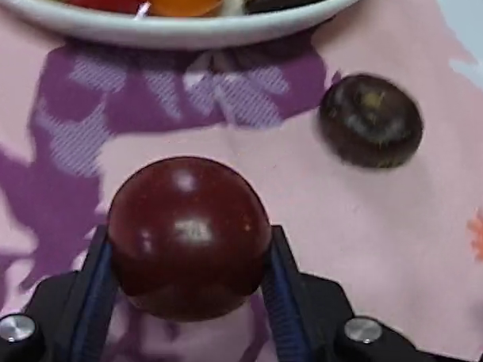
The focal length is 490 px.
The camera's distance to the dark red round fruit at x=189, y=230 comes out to 9.9 centimeters.
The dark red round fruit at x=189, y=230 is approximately 3.6 centimeters in width.
